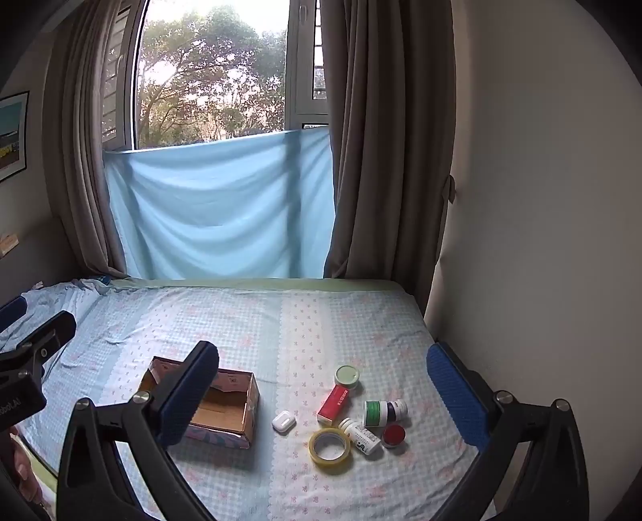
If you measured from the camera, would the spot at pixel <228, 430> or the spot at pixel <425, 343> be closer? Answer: The spot at pixel <228, 430>
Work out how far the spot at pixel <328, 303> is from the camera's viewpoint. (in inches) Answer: ~35.6 inches
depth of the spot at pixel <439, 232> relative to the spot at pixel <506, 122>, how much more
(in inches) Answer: ~17.1 inches
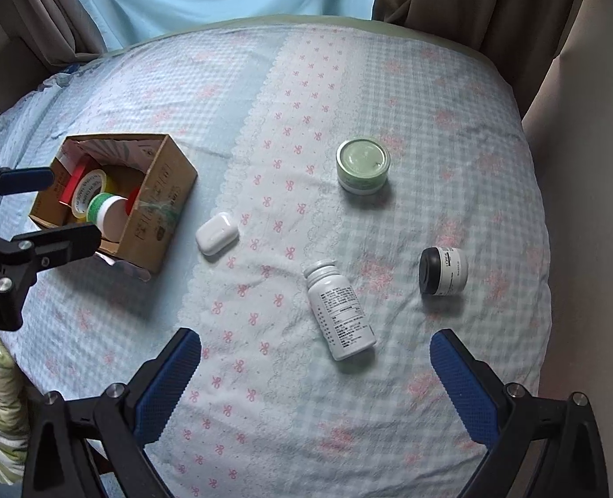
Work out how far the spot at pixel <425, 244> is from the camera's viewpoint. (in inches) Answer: ~12.2 inches
